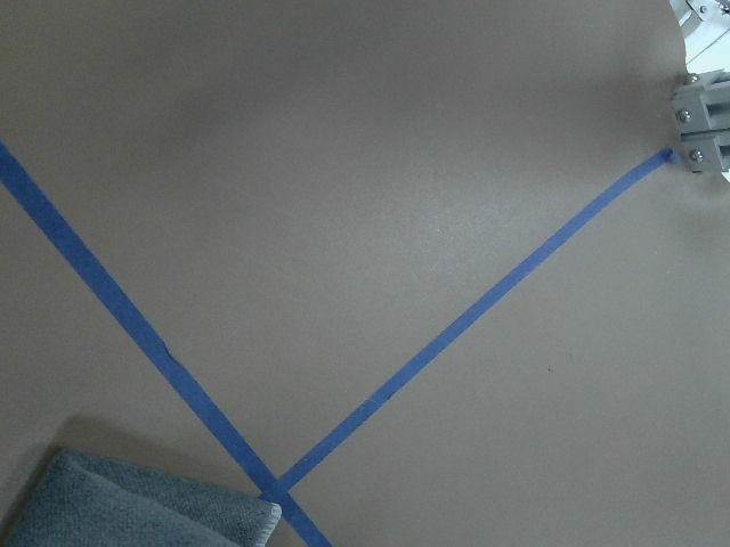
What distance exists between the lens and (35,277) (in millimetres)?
234

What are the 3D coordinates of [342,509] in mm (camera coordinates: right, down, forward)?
(-13, 138, 312)

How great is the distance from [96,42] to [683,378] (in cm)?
46.4

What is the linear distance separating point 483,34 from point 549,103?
0.064 m

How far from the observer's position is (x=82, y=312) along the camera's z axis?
243mm

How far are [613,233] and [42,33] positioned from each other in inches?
14.09

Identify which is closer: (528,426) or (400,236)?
(400,236)

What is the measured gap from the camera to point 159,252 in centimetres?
25.5

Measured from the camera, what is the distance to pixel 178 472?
10.63 inches

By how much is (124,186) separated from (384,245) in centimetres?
13.9

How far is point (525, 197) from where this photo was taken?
1.124 ft

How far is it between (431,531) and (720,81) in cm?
36.8

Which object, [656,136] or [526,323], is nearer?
[526,323]

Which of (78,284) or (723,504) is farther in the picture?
(723,504)

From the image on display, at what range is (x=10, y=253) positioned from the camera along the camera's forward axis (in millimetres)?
229

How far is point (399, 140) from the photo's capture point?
30.1cm

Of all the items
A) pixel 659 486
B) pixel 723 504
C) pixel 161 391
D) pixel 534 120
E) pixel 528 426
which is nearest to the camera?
pixel 161 391

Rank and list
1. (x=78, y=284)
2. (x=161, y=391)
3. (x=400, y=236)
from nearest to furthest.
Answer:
(x=78, y=284), (x=161, y=391), (x=400, y=236)

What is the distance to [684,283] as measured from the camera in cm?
41.6

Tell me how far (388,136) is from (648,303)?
248 mm

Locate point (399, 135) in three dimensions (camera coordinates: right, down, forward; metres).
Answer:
(0.020, -0.080, 0.301)

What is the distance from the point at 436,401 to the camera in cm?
33.2

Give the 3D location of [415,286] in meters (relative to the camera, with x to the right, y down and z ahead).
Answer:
(0.030, 0.007, 0.316)
